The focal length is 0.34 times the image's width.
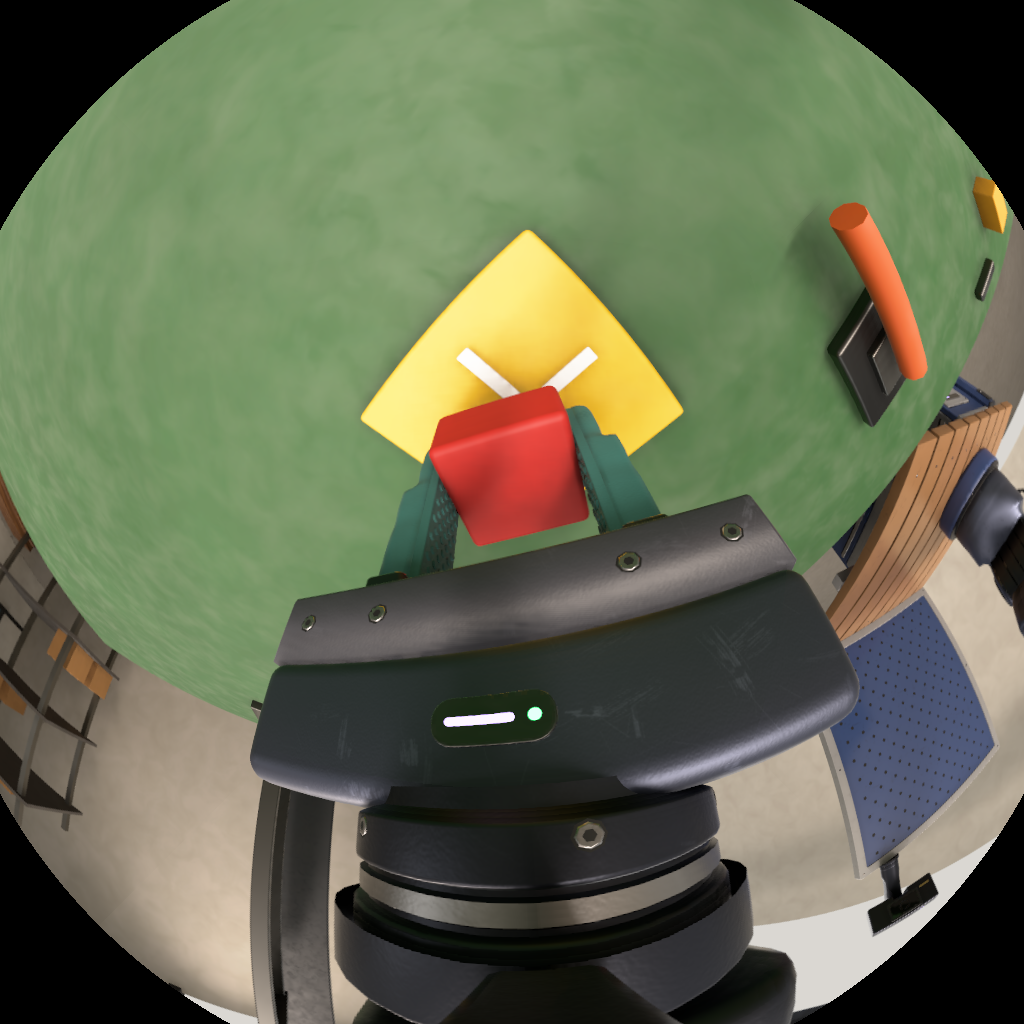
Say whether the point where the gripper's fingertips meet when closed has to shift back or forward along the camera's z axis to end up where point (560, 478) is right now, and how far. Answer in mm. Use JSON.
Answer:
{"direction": "back", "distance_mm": 24}

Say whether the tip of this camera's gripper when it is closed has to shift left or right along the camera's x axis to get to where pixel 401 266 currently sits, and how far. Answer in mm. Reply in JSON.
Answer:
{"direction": "left", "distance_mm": 52}

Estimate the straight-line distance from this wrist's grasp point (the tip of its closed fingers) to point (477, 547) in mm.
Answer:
121

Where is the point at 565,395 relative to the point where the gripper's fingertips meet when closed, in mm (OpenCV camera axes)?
(28, -31, 22)

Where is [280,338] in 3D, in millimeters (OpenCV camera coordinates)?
(-126, -95, 147)

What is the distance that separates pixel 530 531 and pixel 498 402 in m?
0.053

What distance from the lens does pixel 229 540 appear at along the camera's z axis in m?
0.241

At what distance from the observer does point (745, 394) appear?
0.592 ft

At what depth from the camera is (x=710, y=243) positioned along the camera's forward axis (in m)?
0.123

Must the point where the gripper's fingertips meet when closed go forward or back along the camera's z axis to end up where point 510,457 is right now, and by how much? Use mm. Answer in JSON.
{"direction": "back", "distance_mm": 30}

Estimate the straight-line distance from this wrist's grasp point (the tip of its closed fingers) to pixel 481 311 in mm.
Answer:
64

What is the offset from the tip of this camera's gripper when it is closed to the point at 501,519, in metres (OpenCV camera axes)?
(-0.003, 0.032, -0.012)

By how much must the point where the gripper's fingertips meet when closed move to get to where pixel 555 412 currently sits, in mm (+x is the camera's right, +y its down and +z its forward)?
(15, -4, -38)

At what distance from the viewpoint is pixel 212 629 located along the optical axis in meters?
0.349

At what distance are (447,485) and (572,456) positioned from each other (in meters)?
0.046

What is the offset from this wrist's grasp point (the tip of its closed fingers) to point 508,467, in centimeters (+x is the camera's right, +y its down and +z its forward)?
(-0.1, 1.3, -2.8)

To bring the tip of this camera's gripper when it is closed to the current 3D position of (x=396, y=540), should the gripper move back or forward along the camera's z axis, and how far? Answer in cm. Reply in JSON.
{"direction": "back", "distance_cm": 4.5}

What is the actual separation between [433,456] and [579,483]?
0.176ft

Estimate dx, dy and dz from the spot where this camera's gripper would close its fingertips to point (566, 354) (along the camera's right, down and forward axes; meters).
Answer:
(0.027, -0.047, 0.008)

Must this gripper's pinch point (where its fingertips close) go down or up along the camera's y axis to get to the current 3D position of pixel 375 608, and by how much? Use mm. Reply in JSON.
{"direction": "down", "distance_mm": 49}
